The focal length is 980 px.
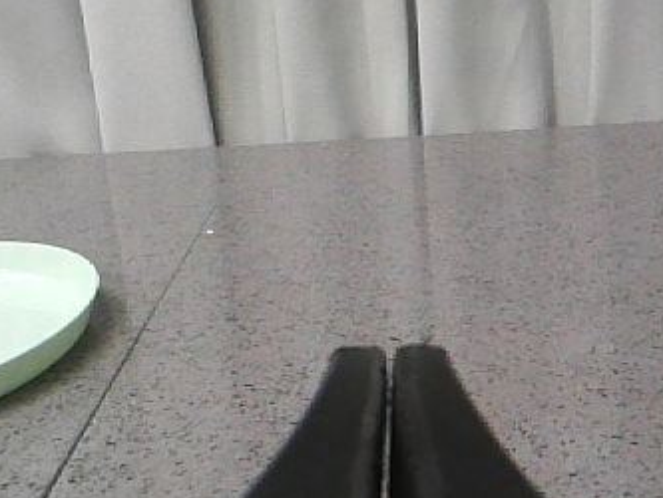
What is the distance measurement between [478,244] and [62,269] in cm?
22.3

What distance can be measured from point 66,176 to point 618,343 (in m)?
0.475

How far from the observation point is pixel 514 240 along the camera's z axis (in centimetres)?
53.6

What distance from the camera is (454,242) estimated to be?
541mm

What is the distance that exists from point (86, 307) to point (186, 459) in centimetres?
12.9

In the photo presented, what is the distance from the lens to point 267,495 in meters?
0.084

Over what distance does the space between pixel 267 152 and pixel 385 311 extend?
0.328 m

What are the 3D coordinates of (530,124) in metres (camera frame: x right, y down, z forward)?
(0.163, -0.102, 0.791)

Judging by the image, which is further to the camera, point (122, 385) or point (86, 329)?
point (86, 329)

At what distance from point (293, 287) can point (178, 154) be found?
31.4 centimetres

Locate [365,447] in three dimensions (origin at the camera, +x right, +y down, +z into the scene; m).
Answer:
(0.003, 0.018, 0.092)

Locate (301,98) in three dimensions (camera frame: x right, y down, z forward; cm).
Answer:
(-2.5, -12.3, 79.2)

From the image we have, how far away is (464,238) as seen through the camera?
21.36 inches

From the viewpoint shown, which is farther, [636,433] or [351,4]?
[351,4]

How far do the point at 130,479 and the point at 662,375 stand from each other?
203 millimetres

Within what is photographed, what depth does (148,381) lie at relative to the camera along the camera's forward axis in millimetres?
421

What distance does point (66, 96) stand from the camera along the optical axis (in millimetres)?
807

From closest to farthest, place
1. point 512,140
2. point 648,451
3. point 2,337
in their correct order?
1. point 648,451
2. point 2,337
3. point 512,140

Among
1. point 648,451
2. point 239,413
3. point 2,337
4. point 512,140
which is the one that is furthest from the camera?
point 512,140

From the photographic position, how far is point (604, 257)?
500mm

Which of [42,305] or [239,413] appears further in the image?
[42,305]

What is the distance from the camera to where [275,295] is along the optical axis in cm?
49.3

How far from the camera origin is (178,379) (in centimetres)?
41.8
